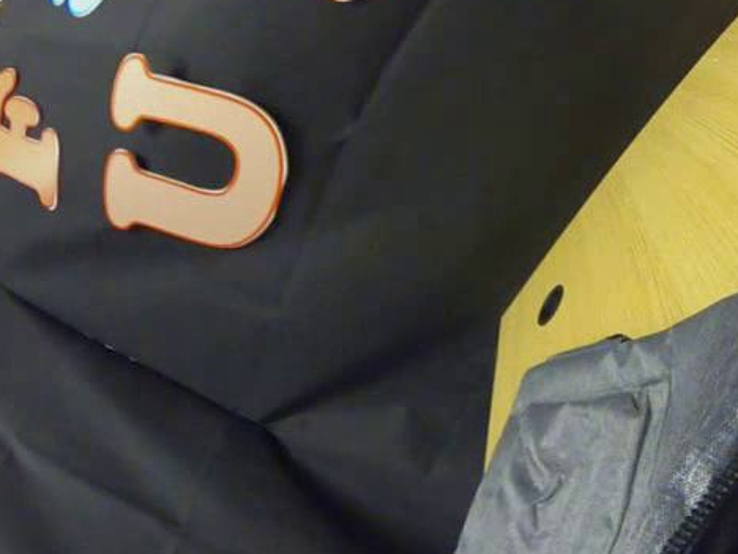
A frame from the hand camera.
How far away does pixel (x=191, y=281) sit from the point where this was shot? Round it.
around 89 centimetres
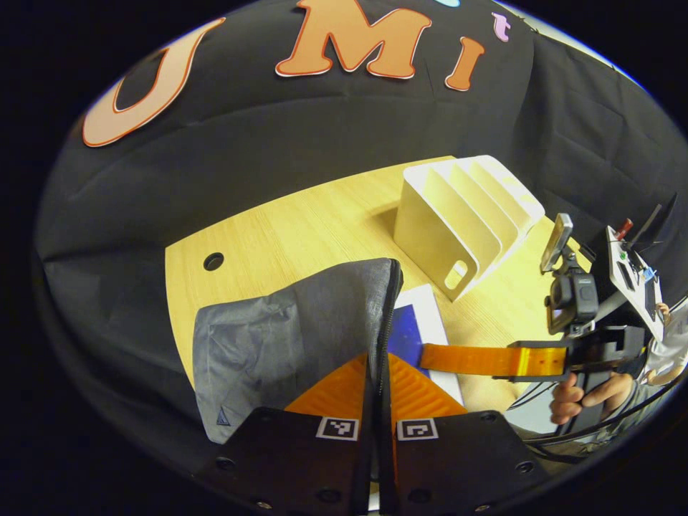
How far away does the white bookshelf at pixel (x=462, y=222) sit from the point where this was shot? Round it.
around 40 centimetres
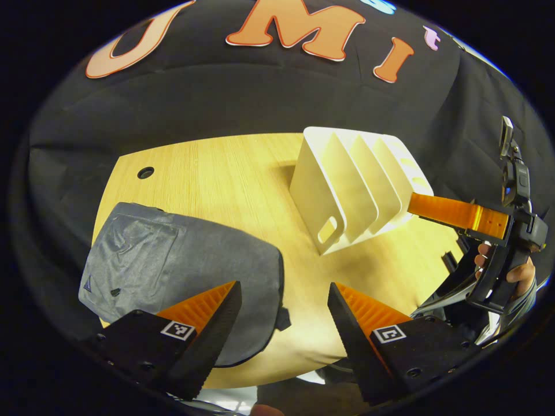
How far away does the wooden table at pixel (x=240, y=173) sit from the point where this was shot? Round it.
around 51 centimetres
